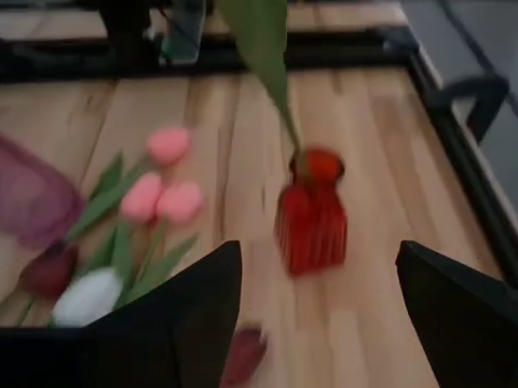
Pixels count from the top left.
<question>Would the vase located at x=312, y=217 make it through a 0.1 m-wide passage? Write 1 for yes and 0 for no.</question>
<answer>1</answer>
<question>Quick check: width of the pink flower located at x=168, y=143?</question>
<answer>0.046 m</answer>
<question>Would you mind estimating how wide the pink tulip located at x=180, y=203 is?</question>
<answer>0.037 m</answer>
<question>Find which of the vase located at x=312, y=217 and the pink tulip located at x=180, y=203 lies farther from the camera.</question>
<answer>The pink tulip</answer>
